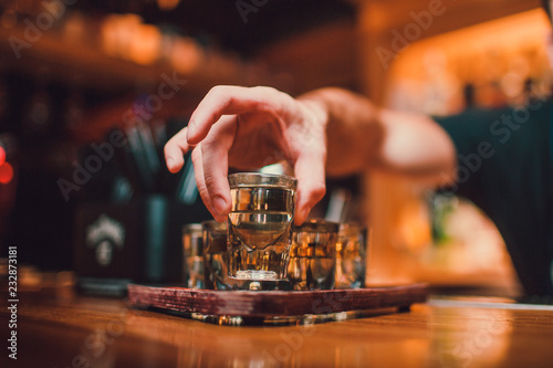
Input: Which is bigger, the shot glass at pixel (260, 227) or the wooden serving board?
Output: wooden serving board
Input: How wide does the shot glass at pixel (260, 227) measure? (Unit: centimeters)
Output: 3.8
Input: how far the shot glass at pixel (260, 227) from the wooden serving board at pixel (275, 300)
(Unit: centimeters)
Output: 5.1
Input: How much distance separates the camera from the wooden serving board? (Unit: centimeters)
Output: 44.0
